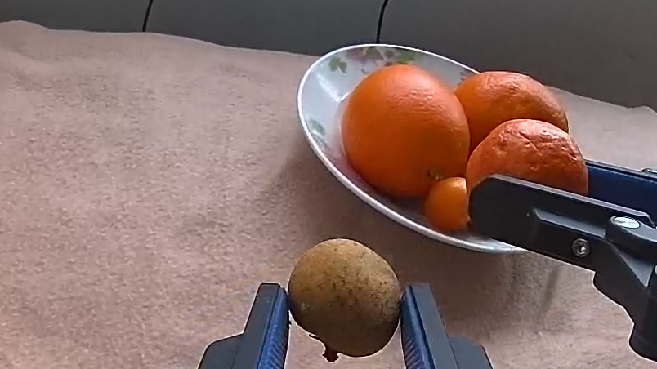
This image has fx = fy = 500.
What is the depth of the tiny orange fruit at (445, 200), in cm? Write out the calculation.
True size ≈ 2.5 cm
Edges: (445, 179), (446, 232)
Size in the image = √((446 - 445)² + (232 - 179)²) = 53 px
Distance from the camera = focal length · true size / size in the image = 500 · 2.5 / 53 = 23.6 cm
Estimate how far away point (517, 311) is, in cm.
23.8
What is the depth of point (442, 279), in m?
0.242
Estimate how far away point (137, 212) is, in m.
0.217
